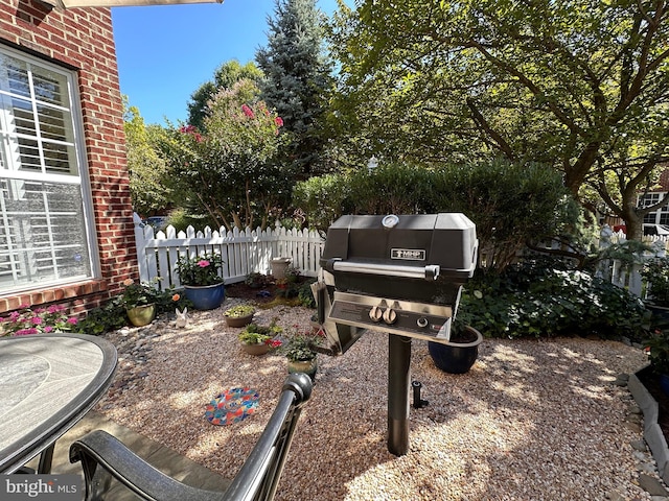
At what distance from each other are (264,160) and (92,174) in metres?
3.04

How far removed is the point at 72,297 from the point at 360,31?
20.6ft

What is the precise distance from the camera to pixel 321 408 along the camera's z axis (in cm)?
214

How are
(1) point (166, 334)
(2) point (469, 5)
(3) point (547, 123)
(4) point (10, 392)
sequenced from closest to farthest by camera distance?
(4) point (10, 392)
(1) point (166, 334)
(2) point (469, 5)
(3) point (547, 123)

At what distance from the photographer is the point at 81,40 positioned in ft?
10.5

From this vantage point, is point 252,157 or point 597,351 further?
point 252,157

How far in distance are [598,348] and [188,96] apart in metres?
24.2

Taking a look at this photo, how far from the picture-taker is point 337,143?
7754 mm

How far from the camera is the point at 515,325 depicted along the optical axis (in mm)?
3375

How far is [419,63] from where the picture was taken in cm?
554

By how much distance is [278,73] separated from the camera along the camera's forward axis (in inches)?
305

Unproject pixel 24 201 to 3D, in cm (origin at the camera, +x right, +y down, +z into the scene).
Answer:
(-315, -49, 294)

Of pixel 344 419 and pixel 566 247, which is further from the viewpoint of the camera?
pixel 566 247

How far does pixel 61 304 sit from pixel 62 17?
9.86ft

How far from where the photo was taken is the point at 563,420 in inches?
79.7

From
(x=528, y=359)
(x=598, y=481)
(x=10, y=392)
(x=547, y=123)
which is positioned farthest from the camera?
(x=547, y=123)

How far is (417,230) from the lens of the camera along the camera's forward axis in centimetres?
130

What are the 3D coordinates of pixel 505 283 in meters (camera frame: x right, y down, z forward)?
(2.36, 0.45, 3.98)

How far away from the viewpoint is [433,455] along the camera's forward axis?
172cm

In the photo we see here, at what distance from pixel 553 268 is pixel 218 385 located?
4626mm

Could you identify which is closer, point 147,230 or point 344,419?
point 344,419

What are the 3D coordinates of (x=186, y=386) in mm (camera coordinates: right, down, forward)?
(-1239, 1142, 2420)

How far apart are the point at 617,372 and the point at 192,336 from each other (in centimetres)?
432
